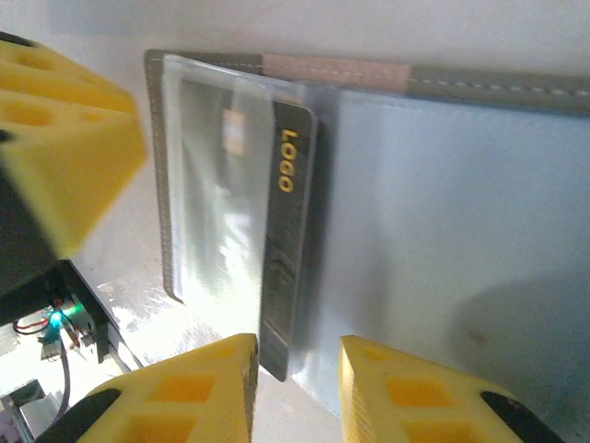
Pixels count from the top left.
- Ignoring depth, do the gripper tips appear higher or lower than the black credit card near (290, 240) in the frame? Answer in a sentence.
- The gripper tips are lower in the frame.
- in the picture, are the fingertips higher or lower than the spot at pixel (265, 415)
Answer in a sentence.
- In the picture, the fingertips appear higher than the spot at pixel (265, 415).
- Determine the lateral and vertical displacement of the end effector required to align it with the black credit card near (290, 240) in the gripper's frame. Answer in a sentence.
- The in-plane displacement from the gripper axis to the black credit card near (290, 240) amounts to 2 mm left and 21 mm up.
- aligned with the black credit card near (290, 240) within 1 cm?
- No
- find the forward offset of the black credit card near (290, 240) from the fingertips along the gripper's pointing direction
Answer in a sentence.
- The gripper's remaining advance to be level with the black credit card near (290, 240) is 21 mm.
